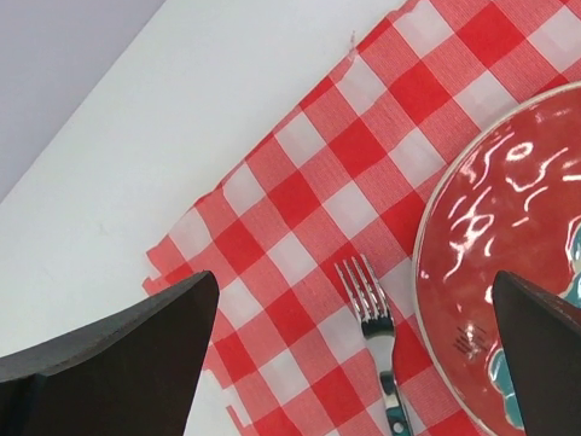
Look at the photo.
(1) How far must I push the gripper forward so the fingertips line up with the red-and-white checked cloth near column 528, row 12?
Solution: About 20.5 cm
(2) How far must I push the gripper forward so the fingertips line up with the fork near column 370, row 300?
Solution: About 8.2 cm
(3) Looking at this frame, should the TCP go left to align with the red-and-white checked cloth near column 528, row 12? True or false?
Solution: False
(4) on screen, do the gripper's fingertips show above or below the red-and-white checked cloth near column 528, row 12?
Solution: Below
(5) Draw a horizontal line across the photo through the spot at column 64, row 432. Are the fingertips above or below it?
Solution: Above
